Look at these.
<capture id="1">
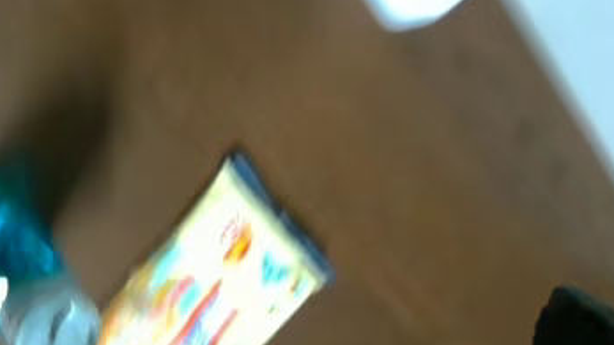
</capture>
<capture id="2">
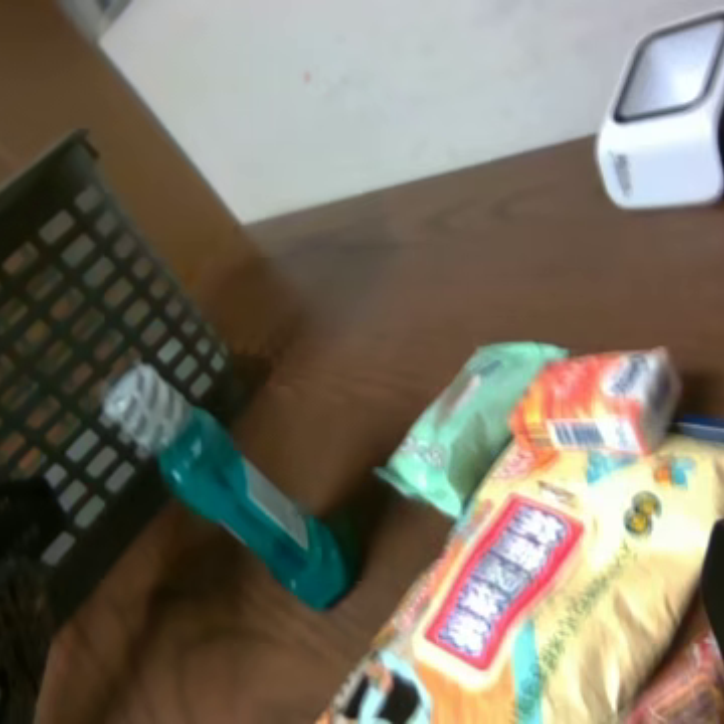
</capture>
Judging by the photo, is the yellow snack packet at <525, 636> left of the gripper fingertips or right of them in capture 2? right
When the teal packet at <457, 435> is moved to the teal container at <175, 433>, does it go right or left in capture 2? left
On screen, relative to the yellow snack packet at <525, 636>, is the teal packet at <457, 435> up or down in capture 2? up
